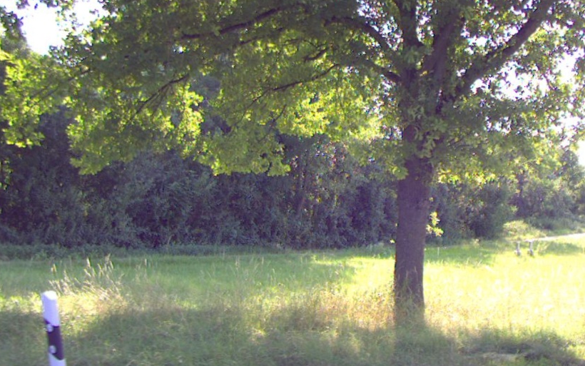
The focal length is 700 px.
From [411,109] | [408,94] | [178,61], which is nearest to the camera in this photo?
[178,61]

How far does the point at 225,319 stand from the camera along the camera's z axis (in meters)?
10.1

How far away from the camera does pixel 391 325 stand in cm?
955

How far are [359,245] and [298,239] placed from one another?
4.35m

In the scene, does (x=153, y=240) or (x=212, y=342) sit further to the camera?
(x=153, y=240)

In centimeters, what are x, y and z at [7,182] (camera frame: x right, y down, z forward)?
(-1170, -1, 2862)

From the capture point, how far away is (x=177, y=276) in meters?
20.5

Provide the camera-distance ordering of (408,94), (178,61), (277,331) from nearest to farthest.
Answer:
(277,331)
(178,61)
(408,94)

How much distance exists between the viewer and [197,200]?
1358 inches

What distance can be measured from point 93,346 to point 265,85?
336 inches

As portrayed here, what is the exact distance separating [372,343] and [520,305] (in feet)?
17.8

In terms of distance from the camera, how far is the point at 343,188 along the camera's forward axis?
43.0 metres

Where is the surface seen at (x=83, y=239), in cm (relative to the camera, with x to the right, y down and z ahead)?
(-835, 218, 2782)

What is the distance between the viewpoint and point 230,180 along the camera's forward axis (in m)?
35.9

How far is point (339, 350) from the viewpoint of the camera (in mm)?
8346

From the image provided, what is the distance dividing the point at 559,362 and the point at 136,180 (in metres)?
26.9

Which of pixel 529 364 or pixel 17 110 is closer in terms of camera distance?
pixel 529 364

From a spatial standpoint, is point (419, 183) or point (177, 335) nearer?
point (177, 335)

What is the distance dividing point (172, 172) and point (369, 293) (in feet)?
74.0

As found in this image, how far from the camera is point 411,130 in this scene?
11687mm

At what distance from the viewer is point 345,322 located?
10040 mm

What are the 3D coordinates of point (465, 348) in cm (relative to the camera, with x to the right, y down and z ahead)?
(219, 203, 889)

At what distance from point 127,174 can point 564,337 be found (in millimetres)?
24232
